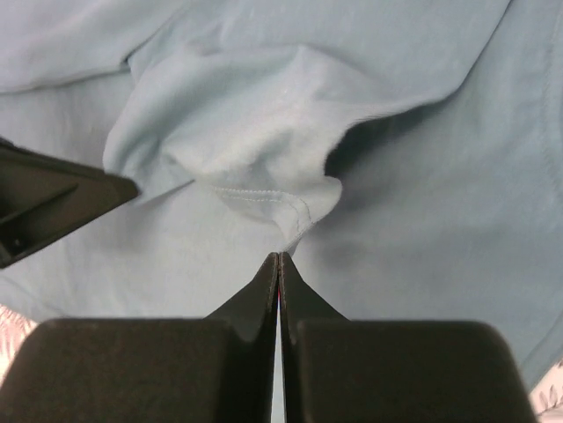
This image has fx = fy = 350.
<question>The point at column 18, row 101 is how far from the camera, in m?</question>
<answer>0.329 meters</answer>
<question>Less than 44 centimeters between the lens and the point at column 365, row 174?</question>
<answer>yep</answer>
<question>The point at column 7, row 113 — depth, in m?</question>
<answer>0.342 meters</answer>
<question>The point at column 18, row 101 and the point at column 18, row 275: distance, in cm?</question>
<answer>18.8 centimeters</answer>
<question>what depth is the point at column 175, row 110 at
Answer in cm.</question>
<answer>20.9 centimeters</answer>
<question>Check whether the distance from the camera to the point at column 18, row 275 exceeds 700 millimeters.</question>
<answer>nope</answer>
